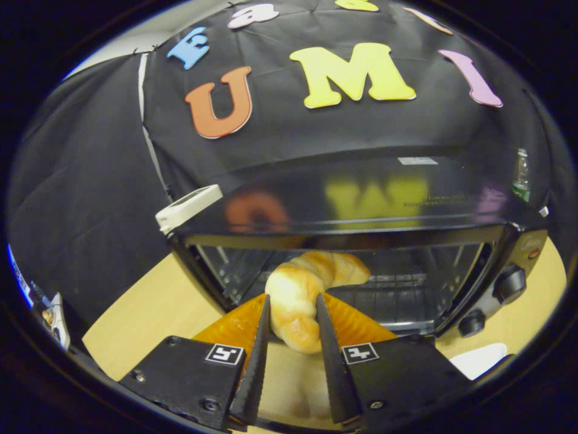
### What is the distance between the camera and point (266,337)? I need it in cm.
8.1

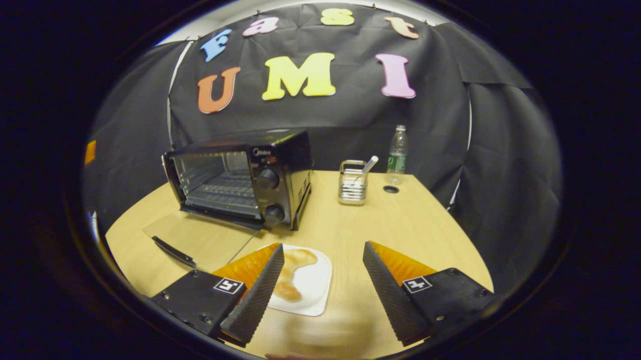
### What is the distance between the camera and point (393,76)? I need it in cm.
53.4

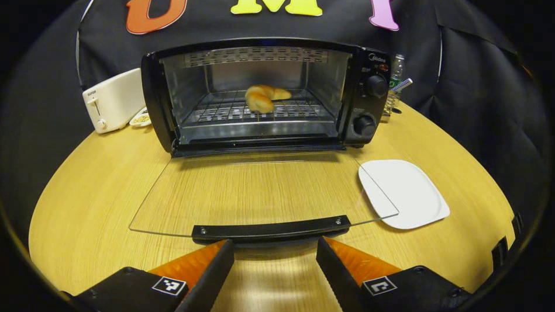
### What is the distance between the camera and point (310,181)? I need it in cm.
23.5

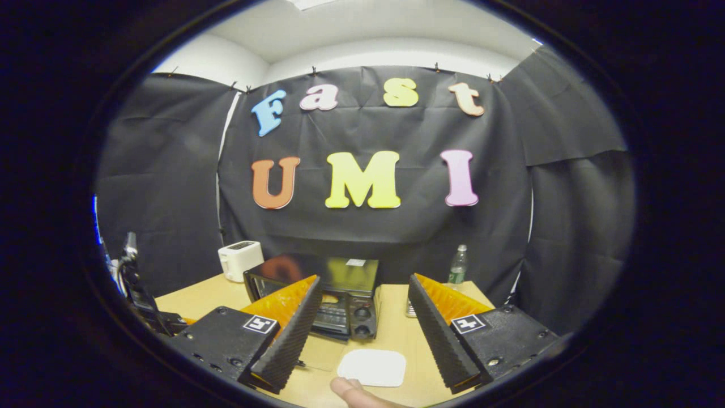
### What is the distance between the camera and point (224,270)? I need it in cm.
57.3

